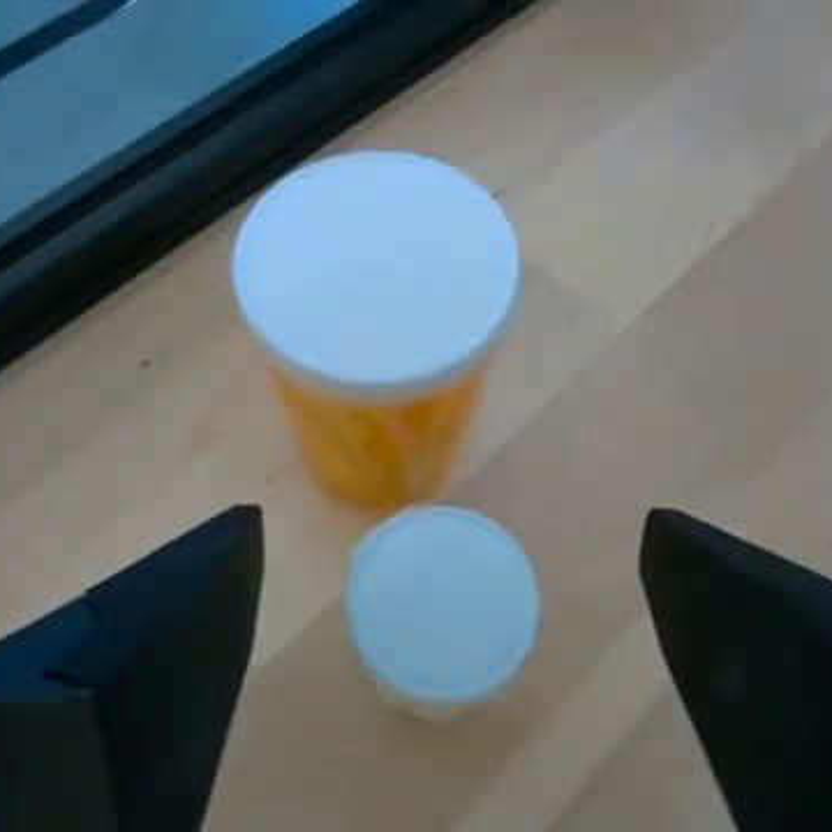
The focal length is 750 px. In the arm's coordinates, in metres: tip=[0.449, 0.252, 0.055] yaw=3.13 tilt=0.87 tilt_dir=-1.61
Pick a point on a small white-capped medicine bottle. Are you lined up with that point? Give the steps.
Small white-capped medicine bottle: pixel (440, 611)
Going straight down, the gripper lands at: (452, 552)
Error right in the image ≈ -0.003 m
Error up in the image ≈ -0.010 m
Image right, in the arm's axes = (cos(yaw), sin(yaw)) = (cos(3.13), sin(3.13)) = (-1.000, 0.012)
Image up, in the arm's axes = (-sin(yaw), cos(yaw)) = (-0.012, -1.000)
Move = error right × image right + error up × image up = -0.003 × (-1.000, 0.012) + (-0.010) × (-0.012, -1.000) = (0.003, 0.010) m
Goal = tip + move = (0.449, 0.252) + (0.003, 0.010) = (0.452, 0.262) m
Length of the move = √(0.003² + 0.010²) = 0.010 m
Lined up (within 0.02 m)? 0.010 < 0.02, so yes
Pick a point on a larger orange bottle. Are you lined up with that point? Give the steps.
Larger orange bottle: pixel (377, 313)
Going straight down, the gripper lands at: (452, 552)
Error right in the image ≈ -0.011 m
Error up in the image ≈ 0.034 m
Image right, in the arm's axes = (cos(yaw), sin(yaw)) = (cos(3.13), sin(3.13)) = (-1.000, 0.012)
Image up, in the arm's axes = (-sin(yaw), cos(yaw)) = (-0.012, -1.000)
Move = error right × image right + error up × image up = -0.011 × (-1.000, 0.012) + 0.034 × (-0.012, -1.000) = (0.011, -0.034) m
Goal = tip + move = (0.449, 0.252) + (0.011, -0.034) = (0.460, 0.218) m
Length of the move = √(0.011² + (-0.034)²) = 0.036 m
Lined up (within 0.02 m)? 0.036 ≥ 0.02, so no
